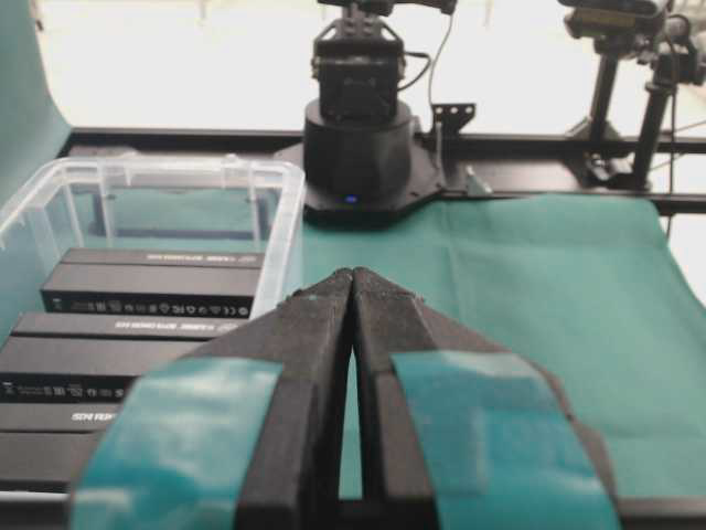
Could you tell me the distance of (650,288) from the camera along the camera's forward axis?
631mm

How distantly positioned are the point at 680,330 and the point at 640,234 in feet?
0.480

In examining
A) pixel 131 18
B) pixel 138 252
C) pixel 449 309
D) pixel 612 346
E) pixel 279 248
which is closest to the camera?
pixel 612 346

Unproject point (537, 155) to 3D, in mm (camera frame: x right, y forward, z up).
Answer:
(235, 840, 125)

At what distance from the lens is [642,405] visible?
94 millimetres

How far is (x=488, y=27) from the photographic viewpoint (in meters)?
2.477

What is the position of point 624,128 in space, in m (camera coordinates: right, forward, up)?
(0.368, 0.908, 0.170)

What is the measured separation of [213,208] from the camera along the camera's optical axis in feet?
1.694

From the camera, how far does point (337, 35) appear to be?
2.287 ft

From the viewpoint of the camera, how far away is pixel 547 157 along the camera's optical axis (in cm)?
83.8

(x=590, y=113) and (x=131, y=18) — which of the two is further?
(x=131, y=18)

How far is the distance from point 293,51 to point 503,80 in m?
0.592

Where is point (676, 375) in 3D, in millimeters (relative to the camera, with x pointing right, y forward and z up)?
(47, 98, -16)

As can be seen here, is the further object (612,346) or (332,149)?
(332,149)

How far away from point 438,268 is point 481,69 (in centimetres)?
152.9

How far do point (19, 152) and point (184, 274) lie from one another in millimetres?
389

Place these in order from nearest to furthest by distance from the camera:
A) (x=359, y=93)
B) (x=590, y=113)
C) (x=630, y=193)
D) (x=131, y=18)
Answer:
(x=359, y=93)
(x=630, y=193)
(x=590, y=113)
(x=131, y=18)

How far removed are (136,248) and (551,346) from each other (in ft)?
1.320

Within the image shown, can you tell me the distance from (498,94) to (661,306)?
132.4 centimetres

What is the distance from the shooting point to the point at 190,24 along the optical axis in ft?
7.261

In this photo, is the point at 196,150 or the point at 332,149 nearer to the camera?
the point at 332,149

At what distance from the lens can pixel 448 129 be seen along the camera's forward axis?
2.779ft

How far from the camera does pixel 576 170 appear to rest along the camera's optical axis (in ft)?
2.658
